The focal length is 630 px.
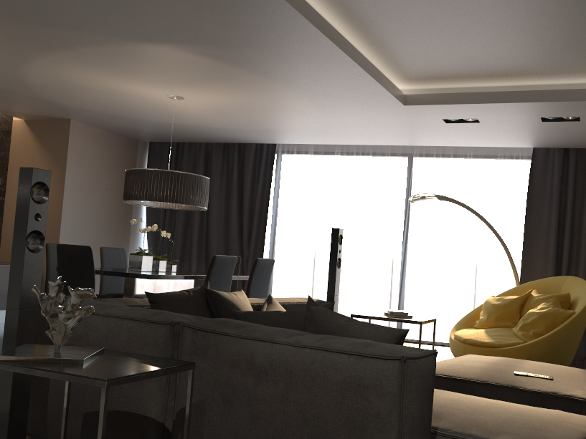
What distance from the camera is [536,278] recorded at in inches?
285

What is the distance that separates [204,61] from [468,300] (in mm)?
4578

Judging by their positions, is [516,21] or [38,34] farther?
[38,34]

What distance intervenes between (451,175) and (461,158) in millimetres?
249

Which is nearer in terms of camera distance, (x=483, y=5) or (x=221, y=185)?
(x=483, y=5)

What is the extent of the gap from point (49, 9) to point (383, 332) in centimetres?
330

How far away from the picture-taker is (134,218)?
932 centimetres

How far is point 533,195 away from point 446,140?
1.25 metres

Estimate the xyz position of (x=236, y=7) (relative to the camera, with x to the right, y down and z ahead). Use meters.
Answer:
(-0.34, -1.31, 4.00)

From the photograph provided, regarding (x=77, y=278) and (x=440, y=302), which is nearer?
(x=77, y=278)

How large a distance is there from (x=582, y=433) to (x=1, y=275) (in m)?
6.97

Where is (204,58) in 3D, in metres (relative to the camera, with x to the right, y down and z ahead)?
(-0.68, -1.27, 5.10)

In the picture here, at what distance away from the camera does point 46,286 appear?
6283 millimetres

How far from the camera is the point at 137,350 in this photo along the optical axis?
2.75m

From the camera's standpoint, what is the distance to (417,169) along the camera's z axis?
27.0ft

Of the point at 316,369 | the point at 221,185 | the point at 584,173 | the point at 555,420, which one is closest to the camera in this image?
the point at 316,369

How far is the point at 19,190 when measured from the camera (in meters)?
2.74

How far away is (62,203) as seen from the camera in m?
8.05

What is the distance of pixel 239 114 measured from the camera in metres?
6.96

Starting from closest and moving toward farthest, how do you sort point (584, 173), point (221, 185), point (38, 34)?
1. point (38, 34)
2. point (584, 173)
3. point (221, 185)

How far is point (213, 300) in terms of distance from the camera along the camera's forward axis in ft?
12.4

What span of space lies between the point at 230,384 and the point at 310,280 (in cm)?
626

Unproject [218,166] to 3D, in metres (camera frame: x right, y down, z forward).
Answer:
(-1.04, -0.75, 9.08)
